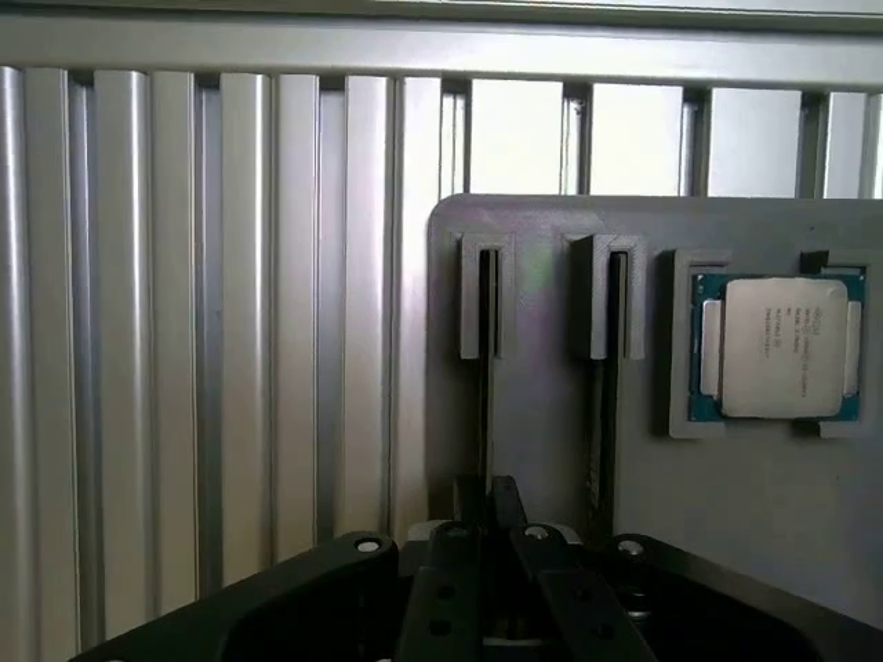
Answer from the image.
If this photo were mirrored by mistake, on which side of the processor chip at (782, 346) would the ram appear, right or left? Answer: right
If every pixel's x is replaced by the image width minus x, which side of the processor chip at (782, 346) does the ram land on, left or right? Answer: right
